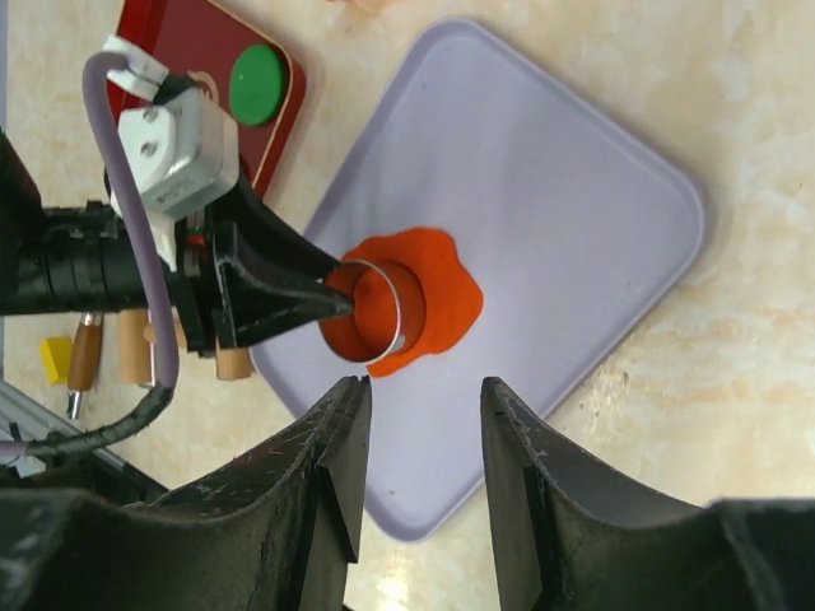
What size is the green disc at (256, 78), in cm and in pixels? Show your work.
Physical span ≈ 6.1 cm
Endpoints: (256, 46), (256, 125)
Span in pixels = 125 - 46 = 79 px
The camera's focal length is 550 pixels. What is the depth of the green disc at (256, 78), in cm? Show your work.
Distance from the camera = focal length · physical span / span in pixels = 550 · 6.1 / 79 = 42.5 cm
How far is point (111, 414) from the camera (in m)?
0.604
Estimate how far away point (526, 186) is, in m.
0.333
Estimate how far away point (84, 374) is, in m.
0.596
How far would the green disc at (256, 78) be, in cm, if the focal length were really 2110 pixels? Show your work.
Distance from the camera = focal length · physical span / span in pixels = 2110 · 6.1 / 79 = 162.9 cm
